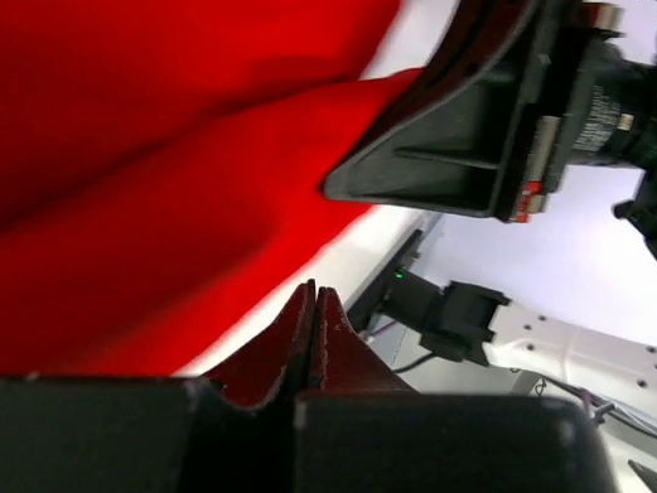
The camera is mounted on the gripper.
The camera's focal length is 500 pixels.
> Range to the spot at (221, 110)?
0.184 m from the camera.
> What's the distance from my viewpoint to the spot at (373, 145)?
About 0.208 m from the camera.
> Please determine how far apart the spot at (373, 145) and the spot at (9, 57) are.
About 0.133 m.
